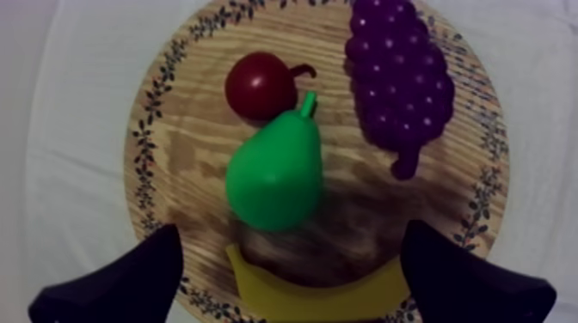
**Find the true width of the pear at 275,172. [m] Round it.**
~0.06 m

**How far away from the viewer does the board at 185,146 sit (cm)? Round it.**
~28 cm

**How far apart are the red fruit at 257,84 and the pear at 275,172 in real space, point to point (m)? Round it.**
~0.06 m

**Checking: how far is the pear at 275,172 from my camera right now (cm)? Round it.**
~20 cm

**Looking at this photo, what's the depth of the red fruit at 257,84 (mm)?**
~221 mm

